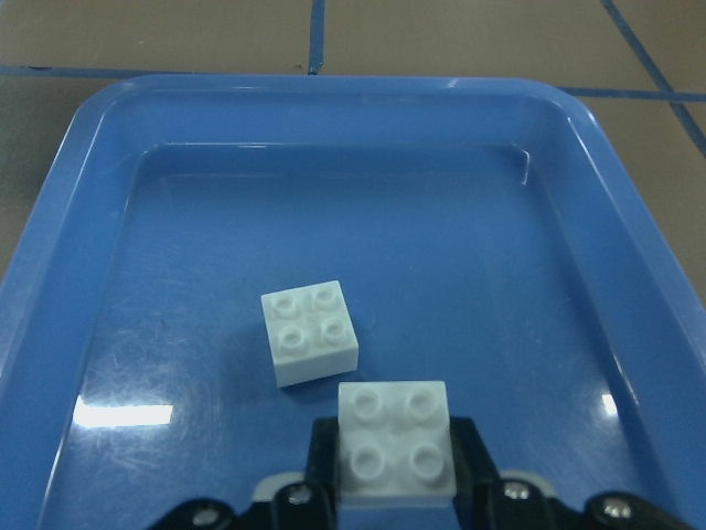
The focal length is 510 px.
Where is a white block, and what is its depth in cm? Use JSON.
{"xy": [312, 339], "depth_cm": 19.2}
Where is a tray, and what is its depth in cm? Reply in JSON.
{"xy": [471, 209], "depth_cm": 26.7}
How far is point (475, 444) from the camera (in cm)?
13.9
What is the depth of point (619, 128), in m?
0.319
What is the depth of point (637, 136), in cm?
31.5
